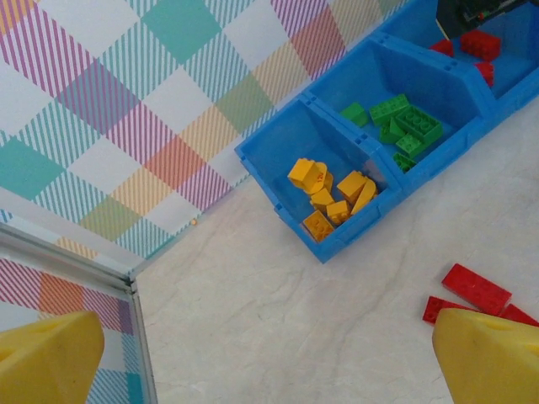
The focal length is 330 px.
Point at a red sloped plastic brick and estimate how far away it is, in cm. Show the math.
Pixel: (476, 289)
Edges: (469, 302), (483, 277)
Apparent span = sqrt((483 - 469)^2 + (302 - 277)^2) = 29 px
True span ≈ 3.4 cm
Distance from the camera = focal length * true span / apparent span = 330 * 3.4 / 29 = 38.7 cm
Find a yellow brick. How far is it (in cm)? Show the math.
Pixel: (352, 184)
Edges: (343, 196), (364, 175)
Apparent span = sqrt((364 - 343)^2 + (196 - 175)^2) = 30 px
True span ≈ 4.5 cm
Distance from the camera = focal length * true span / apparent span = 330 * 4.5 / 30 = 49.5 cm
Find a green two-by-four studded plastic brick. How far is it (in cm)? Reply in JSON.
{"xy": [384, 111], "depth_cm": 56.9}
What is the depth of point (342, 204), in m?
0.51
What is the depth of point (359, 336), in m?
0.43
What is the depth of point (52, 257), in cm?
62.0
